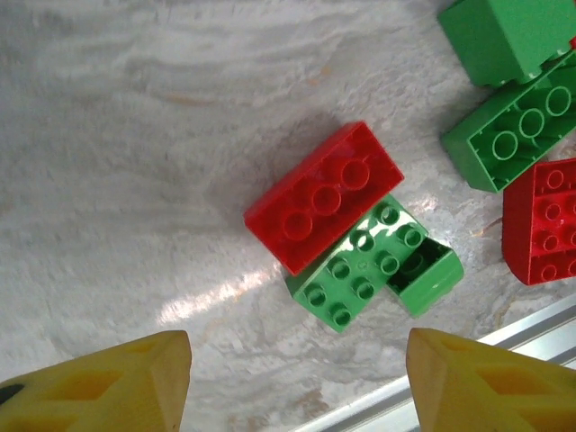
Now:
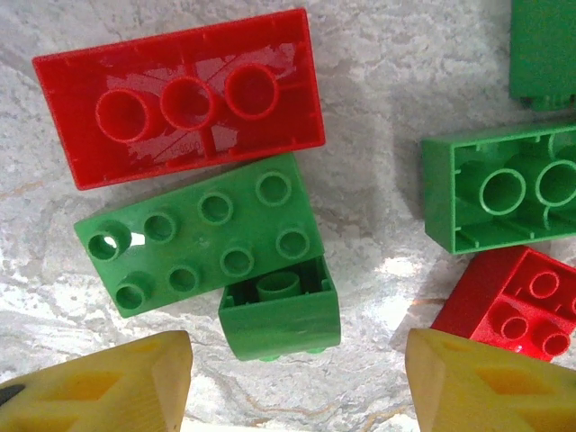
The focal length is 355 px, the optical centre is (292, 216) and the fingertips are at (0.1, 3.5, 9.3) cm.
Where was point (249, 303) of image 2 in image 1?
[409, 285]
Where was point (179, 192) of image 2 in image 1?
[341, 246]
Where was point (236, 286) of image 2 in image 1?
[391, 279]
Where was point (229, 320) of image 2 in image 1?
[405, 299]
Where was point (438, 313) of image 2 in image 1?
[502, 227]
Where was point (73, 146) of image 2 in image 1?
[281, 255]
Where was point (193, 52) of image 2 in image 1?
[319, 172]
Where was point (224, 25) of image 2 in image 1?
[332, 151]
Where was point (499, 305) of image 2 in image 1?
[537, 203]
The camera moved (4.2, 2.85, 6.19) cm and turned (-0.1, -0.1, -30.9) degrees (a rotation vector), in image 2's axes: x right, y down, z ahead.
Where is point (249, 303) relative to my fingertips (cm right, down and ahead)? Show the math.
Same point in image 1: (409, 285)
Lens distortion: small
With the camera's turn undone = (409, 285) rotated by (0.1, 0.1, 30.9) degrees = (358, 335)
Parallax in x = 358 - 249 = 109 px
Pixels from centre = 358 - 292 = 66 px
Depth = (focal length × move right - pixels from centre × move ahead) / parallax = (355 × 4.2 - 66 × 6.19) / 109 = (1491 - 408.54) / 109 = 1082.46 / 109 = 9.9 cm
Right of the camera = (x - centre x) × depth / focal length = (249 - 292) × 9.9 / 355 = -1.2 cm
Down from the camera = (y - centre y) × depth / focal length = (303 - 216) × 9.9 / 355 = 2.4 cm
Offset = (right, down, depth) - fingertips = (-1.2, 2.4, 9.9) - (0.1, 3.5, 9.3) = (-1.3, -1.1, 0.6) cm
Between the fingers? maybe
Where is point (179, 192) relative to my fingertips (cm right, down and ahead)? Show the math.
Same point in image 1: (341, 246)
Lens distortion: small
With the camera's turn undone = (341, 246) rotated by (0.1, 0.1, 30.9) degrees = (319, 266)
Parallax in x = 319 - 179 = 140 px
Pixels from centre = 319 - 292 = 27 px
Depth = (focal length × move right - pixels from centre × move ahead) / parallax = (355 × 4.2 - 27 × 6.19) / 140 = (1491 - 167.13) / 140 = 1323.87 / 140 = 9.5 cm
Right of the camera = (x - centre x) × depth / focal length = (179 - 292) × 9.5 / 355 = -3.0 cm
Down from the camera = (y - centre y) × depth / focal length = (192 - 216) × 9.5 / 355 = -0.6 cm
Offset = (right, down, depth) - fingertips = (-3.0, -0.6, 9.5) - (0.1, 3.5, 9.3) = (-3.1, -4.1, 0.2) cm
Between the fingers? no
